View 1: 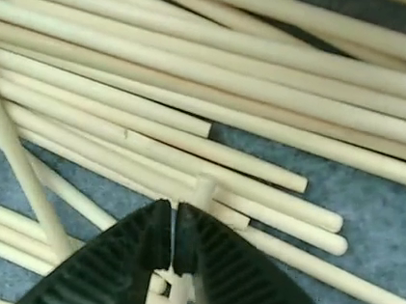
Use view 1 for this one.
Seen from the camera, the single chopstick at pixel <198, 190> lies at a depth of 13.3 cm.
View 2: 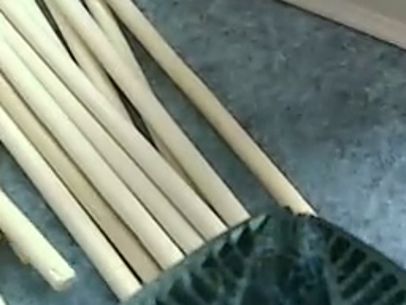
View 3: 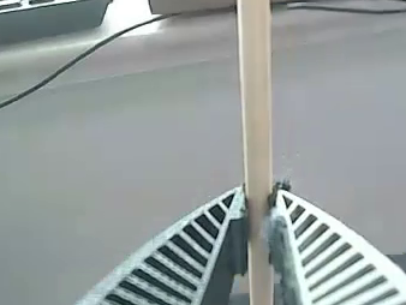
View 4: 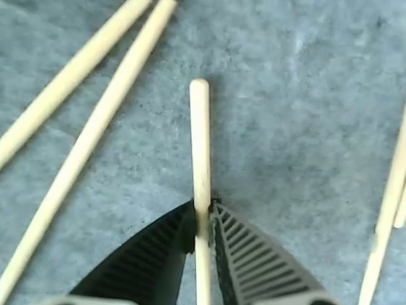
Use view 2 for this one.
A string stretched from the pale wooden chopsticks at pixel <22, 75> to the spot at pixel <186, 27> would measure 4.7 cm.
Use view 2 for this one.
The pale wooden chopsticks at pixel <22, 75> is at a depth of 20.0 cm.
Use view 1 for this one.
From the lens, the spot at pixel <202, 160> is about 13.3 cm away.
